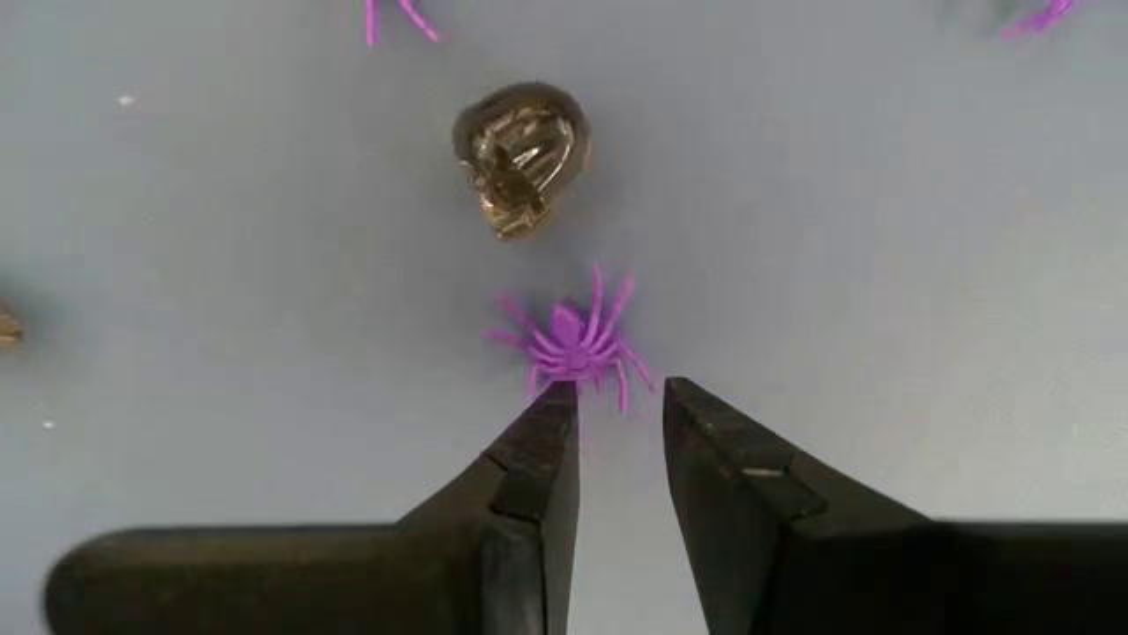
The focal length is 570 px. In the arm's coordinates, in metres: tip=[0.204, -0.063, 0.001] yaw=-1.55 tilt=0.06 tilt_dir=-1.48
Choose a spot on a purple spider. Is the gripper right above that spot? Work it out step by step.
Purple spider: at (573, 344)
Going straight down, the gripper lands at: (610, 400)
Offset right in the picture ≈ -0.008 m
Offset up in the picture ≈ 0.012 m
Picture right, in the arm's axes = (cos(yaw), sin(yaw)) = (cos(-1.55), sin(-1.55)) = (0.021, -1.000)
Picture up, in the arm's axes = (-sin(yaw), cos(yaw)) = (1.000, 0.021)
Move = offset right * picture right + offset up * picture up = -0.008 * (0.021, -1.000) + 0.012 * (1.000, 0.021) = (0.012, 0.008) m
Target = tip + move = (0.204, -0.063) + (0.012, 0.008) = (0.216, -0.055) m
Distance to move = sqrt(0.012^2 + 0.008^2) = 0.014 m
Lined up (within 0.02 m)? 0.014 < 0.02, so yes
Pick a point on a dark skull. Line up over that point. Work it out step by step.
Dark skull: at (517, 159)
Going straight down, the gripper lands at: (610, 400)
Offset right in the picture ≈ -0.017 m
Offset up in the picture ≈ 0.047 m
Picture right, in the arm's axes = (cos(yaw), sin(yaw)) = (cos(-1.55), sin(-1.55)) = (0.021, -1.000)
Picture up, in the arm's axes = (-sin(yaw), cos(yaw)) = (1.000, 0.021)
Move = offset right * picture right + offset up * picture up = -0.017 * (0.021, -1.000) + 0.047 * (1.000, 0.021) = (0.047, 0.018) m
Target = tip + move = (0.204, -0.063) + (0.047, 0.018) = (0.251, -0.045) m
Distance to move = sqrt(0.047^2 + 0.018^2) = 0.050 m
Already lined up (within 0.02 m)? 0.050 >= 0.02, so no
